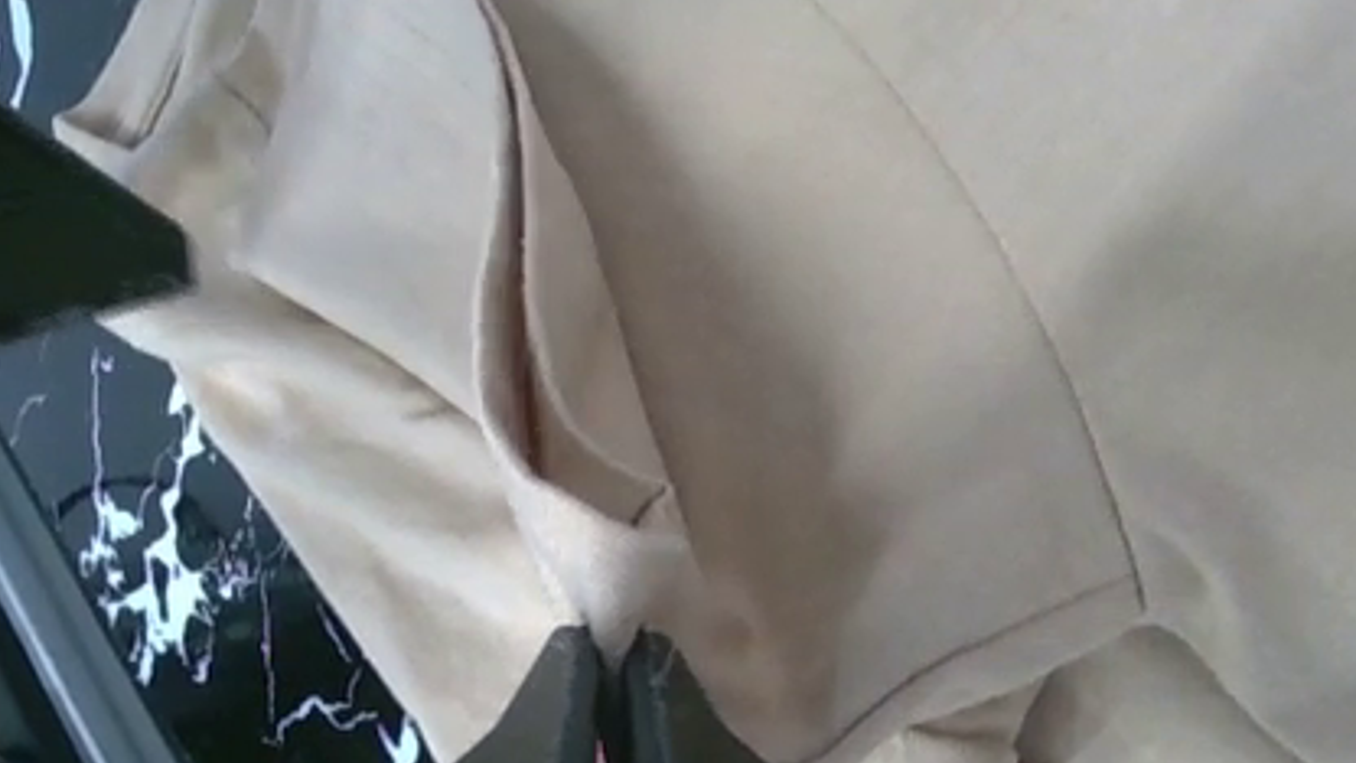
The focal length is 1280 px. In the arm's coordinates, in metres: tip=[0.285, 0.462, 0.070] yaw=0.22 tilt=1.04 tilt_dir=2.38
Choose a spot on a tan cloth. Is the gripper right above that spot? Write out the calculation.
Tan cloth: at (1093, 119)
Where the gripper would land: (850, 606)
Offset right in the picture ≈ 0.036 m
Offset up in the picture ≈ 0.064 m
Picture right, in the arm's axes = (cos(yaw), sin(yaw)) = (cos(0.22), sin(0.22)) = (0.976, 0.218)
Picture up, in the arm's axes = (-sin(yaw), cos(yaw)) = (-0.218, 0.976)
Move = offset right * picture right + offset up * picture up = 0.036 * (0.976, 0.218) + 0.064 * (-0.218, 0.976) = (0.021, 0.070) m
Target = tip + move = (0.285, 0.462) + (0.021, 0.070) = (0.306, 0.532) m
Length of the move = sqrt(0.021^2 + 0.070^2) = 0.073 m
Lined up (within 0.02 m)? 0.073 >= 0.02, so no
